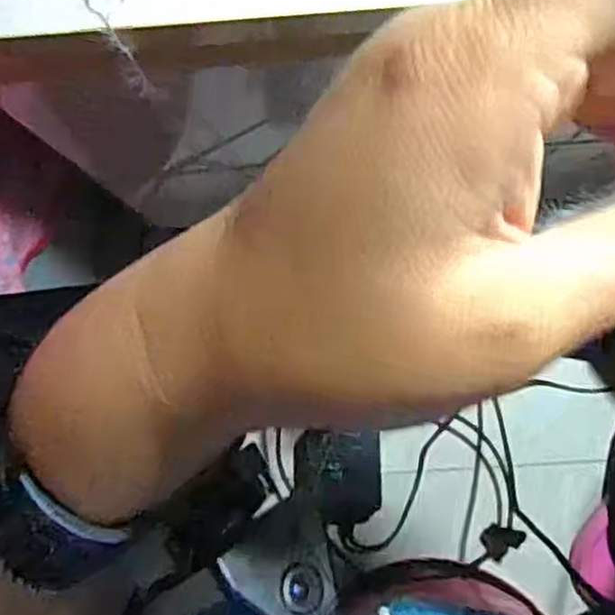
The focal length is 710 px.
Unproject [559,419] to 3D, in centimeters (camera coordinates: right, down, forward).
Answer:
(26.0, 10.8, 74.7)

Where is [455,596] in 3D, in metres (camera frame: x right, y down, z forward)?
(0.136, 0.251, 0.690)

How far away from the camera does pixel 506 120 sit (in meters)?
0.108

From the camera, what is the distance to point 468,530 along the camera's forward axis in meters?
0.756

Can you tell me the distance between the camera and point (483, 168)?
0.365ft

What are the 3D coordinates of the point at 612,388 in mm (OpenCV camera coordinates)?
(319, 78, 750)

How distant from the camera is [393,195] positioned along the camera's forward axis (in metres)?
0.113

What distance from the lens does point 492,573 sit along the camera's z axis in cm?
73.7

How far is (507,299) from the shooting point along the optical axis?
0.399 feet

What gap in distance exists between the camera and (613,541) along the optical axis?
731mm

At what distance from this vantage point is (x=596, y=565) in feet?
2.391

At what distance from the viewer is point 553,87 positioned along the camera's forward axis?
4.21 inches
